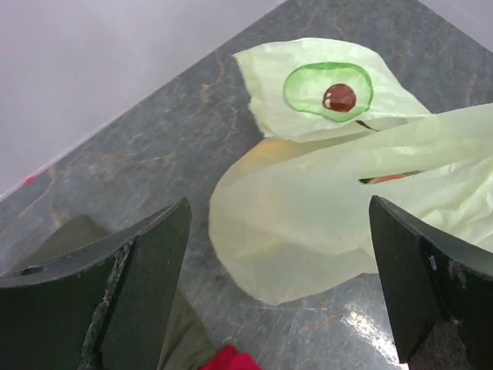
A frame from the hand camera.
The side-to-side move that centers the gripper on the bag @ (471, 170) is 105 mm to the right.
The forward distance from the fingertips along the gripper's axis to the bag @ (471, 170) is 34 mm.
